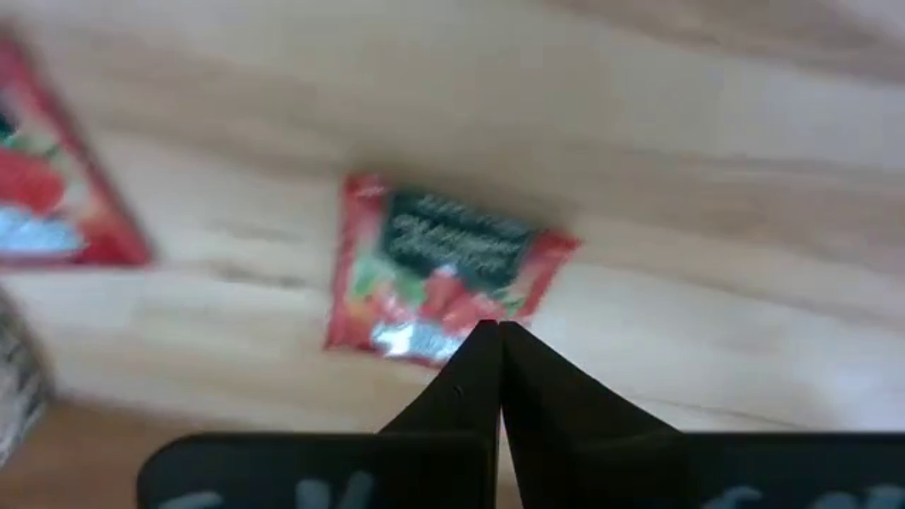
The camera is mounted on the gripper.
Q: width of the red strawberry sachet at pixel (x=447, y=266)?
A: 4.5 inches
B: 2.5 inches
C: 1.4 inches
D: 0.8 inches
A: B
